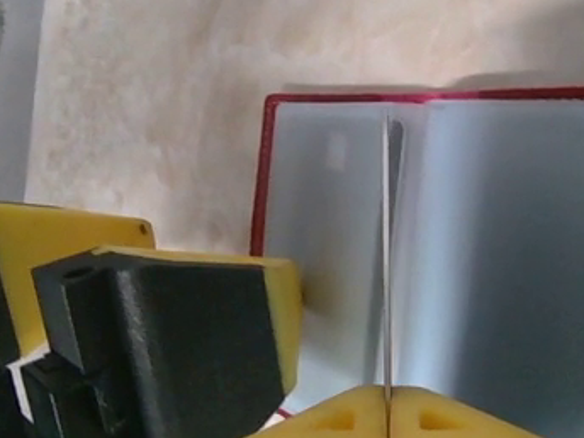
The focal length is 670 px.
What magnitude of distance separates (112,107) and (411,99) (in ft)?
0.878

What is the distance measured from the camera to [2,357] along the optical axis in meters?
0.251

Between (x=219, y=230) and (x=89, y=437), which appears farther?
(x=219, y=230)

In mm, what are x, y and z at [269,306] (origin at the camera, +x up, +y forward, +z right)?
(-21, 170, -5)

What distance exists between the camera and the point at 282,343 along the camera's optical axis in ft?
0.571

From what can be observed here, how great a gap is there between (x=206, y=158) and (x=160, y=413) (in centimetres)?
15.5

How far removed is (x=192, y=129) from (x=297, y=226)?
113 millimetres

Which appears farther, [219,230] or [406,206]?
[219,230]

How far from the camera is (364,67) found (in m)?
0.200

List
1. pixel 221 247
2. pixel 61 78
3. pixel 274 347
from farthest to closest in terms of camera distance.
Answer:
pixel 61 78, pixel 221 247, pixel 274 347

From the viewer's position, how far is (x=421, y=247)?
15.9 cm

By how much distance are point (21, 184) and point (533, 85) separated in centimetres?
58.4

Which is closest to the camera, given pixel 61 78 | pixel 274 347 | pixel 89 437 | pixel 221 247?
pixel 89 437

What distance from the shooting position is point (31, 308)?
0.256 metres

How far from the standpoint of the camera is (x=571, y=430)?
0.124 meters

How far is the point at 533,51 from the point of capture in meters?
0.145

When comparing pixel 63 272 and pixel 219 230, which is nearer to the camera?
pixel 63 272

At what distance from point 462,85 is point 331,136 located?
4.8 centimetres

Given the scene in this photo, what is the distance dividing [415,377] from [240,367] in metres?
0.042

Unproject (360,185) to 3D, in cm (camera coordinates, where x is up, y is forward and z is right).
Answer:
(0.9, 18.4, 1.9)

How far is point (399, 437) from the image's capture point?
76mm

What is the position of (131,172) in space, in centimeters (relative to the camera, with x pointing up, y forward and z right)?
(2.5, 37.0, -8.4)

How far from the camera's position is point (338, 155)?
0.194m
